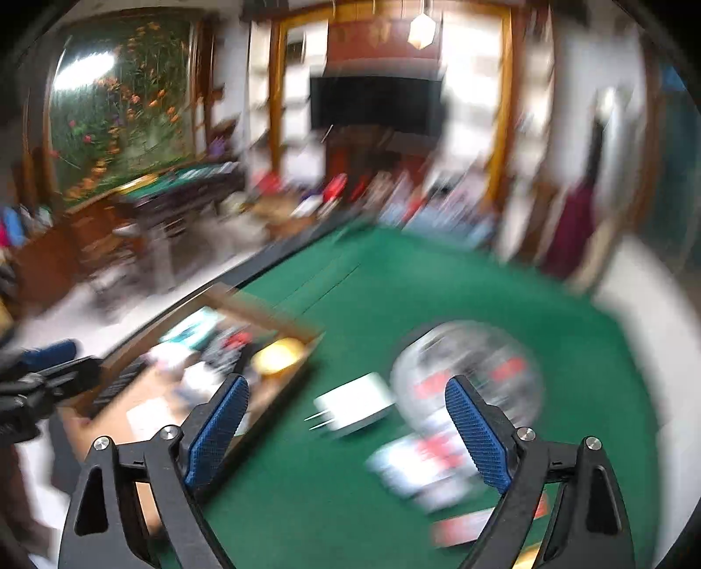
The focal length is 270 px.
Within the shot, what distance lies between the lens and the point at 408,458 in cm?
19.8

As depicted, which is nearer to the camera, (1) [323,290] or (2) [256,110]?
(1) [323,290]

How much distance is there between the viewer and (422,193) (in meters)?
2.007

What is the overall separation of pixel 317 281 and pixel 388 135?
104.3 centimetres

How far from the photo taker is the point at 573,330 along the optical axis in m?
0.377

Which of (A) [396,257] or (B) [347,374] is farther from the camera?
(A) [396,257]

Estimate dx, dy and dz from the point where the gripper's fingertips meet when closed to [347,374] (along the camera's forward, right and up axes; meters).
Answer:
(0.181, -0.001, -0.050)

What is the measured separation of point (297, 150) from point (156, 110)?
1703 millimetres

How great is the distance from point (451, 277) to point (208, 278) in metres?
1.786

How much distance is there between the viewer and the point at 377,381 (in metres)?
0.303

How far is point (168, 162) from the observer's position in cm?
218.1

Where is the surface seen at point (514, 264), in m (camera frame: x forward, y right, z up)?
(0.563, 0.410, 0.093)

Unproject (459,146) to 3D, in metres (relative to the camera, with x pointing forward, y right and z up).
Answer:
(1.738, 0.896, 1.237)

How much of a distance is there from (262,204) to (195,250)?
0.830 metres

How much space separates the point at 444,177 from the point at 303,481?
2.000 m

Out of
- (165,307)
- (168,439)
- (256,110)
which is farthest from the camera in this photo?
(256,110)

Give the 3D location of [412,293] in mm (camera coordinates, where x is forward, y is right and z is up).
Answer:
(449, 111, 15)

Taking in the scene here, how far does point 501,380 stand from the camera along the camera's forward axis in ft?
0.980

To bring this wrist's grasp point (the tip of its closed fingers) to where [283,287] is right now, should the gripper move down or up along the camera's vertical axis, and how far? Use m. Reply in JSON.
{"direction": "up", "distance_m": 0.061}

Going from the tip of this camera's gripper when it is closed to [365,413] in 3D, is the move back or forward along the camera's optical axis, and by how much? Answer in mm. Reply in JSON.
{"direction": "forward", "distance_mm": 115}

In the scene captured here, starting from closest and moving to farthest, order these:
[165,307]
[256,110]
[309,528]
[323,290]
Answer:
[309,528]
[323,290]
[165,307]
[256,110]

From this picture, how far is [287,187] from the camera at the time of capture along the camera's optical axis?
2491 mm

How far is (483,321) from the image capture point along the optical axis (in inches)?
15.42

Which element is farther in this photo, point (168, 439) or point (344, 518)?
point (344, 518)

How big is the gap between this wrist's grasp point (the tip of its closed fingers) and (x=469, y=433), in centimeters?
6.5

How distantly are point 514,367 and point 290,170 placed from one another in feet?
9.631

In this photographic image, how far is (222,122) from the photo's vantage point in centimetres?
248.6
